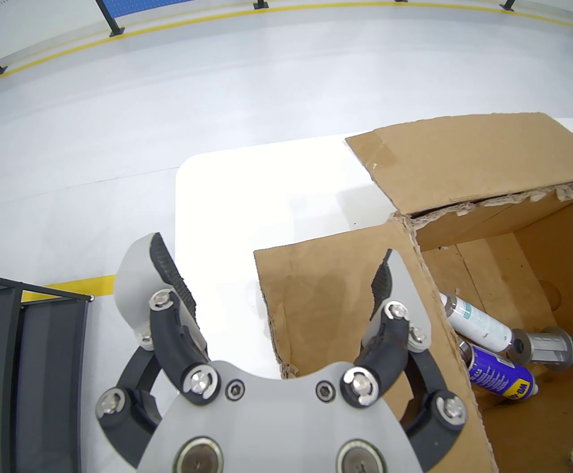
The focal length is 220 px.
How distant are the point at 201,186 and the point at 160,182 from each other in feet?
3.409

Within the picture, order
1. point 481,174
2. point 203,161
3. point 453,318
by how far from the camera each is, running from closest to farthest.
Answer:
point 481,174 < point 453,318 < point 203,161

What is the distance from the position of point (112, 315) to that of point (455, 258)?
49.35 inches

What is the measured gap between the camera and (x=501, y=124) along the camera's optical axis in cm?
21.3

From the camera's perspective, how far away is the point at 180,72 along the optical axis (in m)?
1.566

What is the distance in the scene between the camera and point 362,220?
0.341m

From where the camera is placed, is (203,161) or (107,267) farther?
(107,267)

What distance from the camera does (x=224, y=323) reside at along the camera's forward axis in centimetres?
29.0

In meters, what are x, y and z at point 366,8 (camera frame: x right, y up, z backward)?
(0.838, 2.183, -1.839)

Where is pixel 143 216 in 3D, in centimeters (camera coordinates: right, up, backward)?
(-72.6, 12.9, -114.1)

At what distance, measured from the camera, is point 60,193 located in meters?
1.215

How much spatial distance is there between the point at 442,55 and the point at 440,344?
7.971 ft

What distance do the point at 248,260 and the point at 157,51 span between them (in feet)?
7.599

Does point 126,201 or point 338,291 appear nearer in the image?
point 338,291

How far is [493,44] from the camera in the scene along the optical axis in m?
1.647

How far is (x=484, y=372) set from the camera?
0.221 metres

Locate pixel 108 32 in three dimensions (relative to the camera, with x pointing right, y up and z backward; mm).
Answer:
(-1626, 1992, -1829)

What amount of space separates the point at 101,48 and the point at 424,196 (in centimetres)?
288.4

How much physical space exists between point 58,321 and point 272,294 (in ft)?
4.320

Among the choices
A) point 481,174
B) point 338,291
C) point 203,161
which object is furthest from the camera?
point 203,161

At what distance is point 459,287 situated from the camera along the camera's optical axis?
11.66 inches

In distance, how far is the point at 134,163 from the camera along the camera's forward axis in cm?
127.5

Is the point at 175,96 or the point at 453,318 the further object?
the point at 175,96
